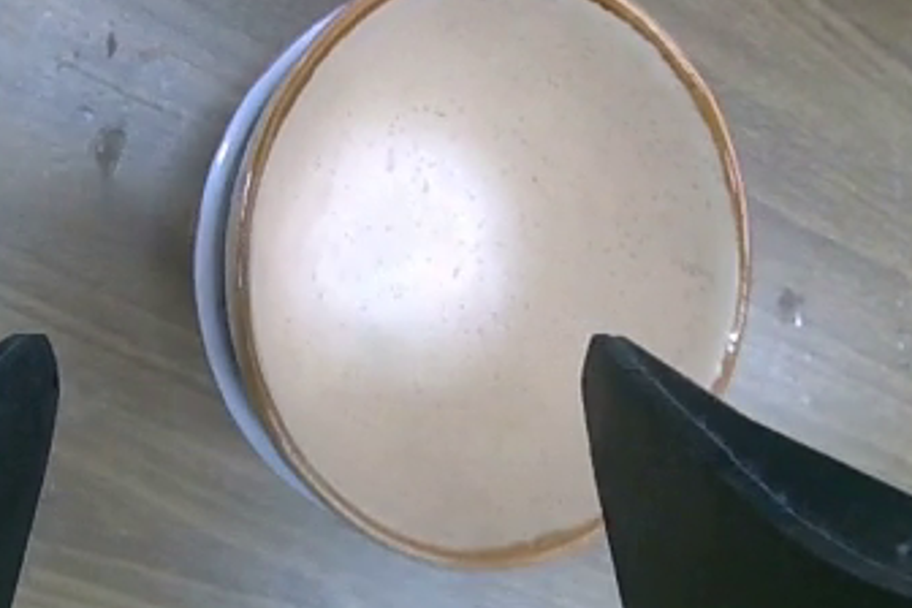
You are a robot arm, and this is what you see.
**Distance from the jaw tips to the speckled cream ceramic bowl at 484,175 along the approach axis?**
5.6 centimeters

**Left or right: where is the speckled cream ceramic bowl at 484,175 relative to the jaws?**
right

